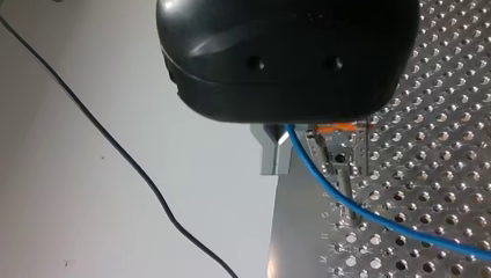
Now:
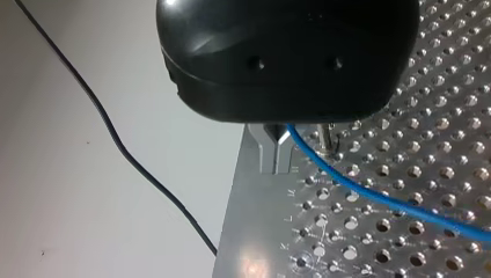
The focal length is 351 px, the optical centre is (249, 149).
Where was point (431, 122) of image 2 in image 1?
[440, 196]
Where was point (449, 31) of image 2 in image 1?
[454, 106]
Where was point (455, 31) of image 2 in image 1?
[460, 107]
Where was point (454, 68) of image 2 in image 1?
[459, 144]
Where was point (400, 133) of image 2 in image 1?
[414, 206]
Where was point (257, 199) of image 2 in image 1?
[293, 264]
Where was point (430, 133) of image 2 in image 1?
[440, 207]
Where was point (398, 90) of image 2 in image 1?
[411, 164]
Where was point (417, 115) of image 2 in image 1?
[428, 189]
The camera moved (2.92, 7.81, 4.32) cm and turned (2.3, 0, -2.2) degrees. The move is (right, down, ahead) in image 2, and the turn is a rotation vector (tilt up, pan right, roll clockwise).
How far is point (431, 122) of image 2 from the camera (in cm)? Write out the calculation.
Same point in image 1: (440, 196)
Lens distortion: small
Corrected for the turn = (440, 196) rotated by (-2.3, 0, 2.2) degrees = (439, 218)
Disparity in y = 218 - 122 = 96 px
Pixels from centre = 218 - 149 = 69 px
Depth = (focal length * move down - pixels from centre * move ahead) / disparity = (351 * 7.81 - 69 * 4.32) / 96 = (2741.31 - 298.08) / 96 = 2443.23 / 96 = 25.5 cm
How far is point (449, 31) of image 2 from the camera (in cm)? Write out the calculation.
Same point in image 1: (454, 106)
Lens distortion: small
Corrected for the turn = (454, 106) rotated by (-2.3, 0, 2.2) degrees = (454, 128)
Disparity in y = 128 - 31 = 97 px
Pixels from centre = 128 - 149 = -21 px
Depth = (focal length * move down - pixels from centre * move ahead) / disparity = (351 * 7.81 - (-21) * 4.32) / 97 = (2741.31 - (-90.72)) / 97 = 2832.03 / 97 = 29.2 cm
